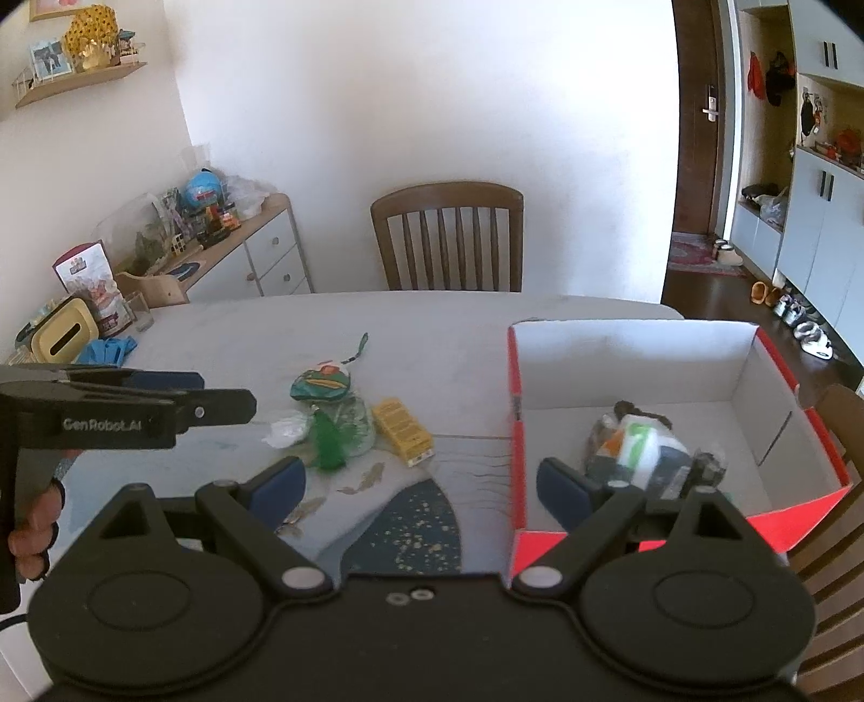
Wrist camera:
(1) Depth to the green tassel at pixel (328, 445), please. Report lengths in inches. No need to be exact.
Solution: approx. 16in
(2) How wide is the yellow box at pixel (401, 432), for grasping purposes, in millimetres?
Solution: approx. 33mm
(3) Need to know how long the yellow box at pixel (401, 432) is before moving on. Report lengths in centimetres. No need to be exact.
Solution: approx. 8cm
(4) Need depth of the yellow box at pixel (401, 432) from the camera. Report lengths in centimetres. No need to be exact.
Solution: approx. 39cm
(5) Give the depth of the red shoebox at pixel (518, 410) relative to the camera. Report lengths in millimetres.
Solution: approx. 295mm
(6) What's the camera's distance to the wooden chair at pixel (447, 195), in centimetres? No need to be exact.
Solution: approx. 111cm
